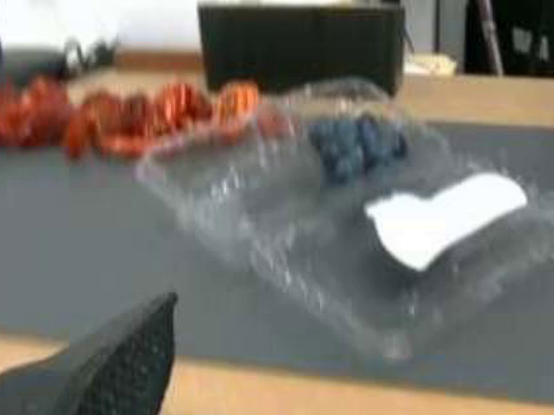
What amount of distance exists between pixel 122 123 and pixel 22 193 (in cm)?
11.7

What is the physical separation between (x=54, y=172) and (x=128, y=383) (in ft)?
1.537

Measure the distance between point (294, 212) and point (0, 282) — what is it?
169 mm

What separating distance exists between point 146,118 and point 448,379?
39.8cm

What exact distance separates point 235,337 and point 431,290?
102 millimetres

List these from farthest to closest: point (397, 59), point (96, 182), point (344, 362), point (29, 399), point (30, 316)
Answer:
point (397, 59)
point (96, 182)
point (30, 316)
point (344, 362)
point (29, 399)

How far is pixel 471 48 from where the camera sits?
277.5 centimetres

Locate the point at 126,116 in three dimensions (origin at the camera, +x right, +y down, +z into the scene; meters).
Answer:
(-0.131, -0.058, 0.604)

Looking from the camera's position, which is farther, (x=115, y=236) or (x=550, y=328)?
(x=115, y=236)

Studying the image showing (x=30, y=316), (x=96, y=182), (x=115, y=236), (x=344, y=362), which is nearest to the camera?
(x=344, y=362)

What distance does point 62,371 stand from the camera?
97mm

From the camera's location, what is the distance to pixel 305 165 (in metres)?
0.476

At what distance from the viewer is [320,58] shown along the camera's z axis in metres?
0.737

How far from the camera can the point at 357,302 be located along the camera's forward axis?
0.325 m

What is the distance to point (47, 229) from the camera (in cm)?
44.4

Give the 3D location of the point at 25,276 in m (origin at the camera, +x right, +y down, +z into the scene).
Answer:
(-0.140, 0.031, 0.388)

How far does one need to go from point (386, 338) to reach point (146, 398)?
7.38 inches

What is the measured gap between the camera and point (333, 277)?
1.153ft

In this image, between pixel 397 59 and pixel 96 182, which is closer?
pixel 96 182

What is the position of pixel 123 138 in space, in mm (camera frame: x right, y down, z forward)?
(-129, -42, 585)

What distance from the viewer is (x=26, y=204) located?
0.484m

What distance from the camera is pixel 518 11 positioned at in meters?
2.711

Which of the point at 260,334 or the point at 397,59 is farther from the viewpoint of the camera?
the point at 397,59
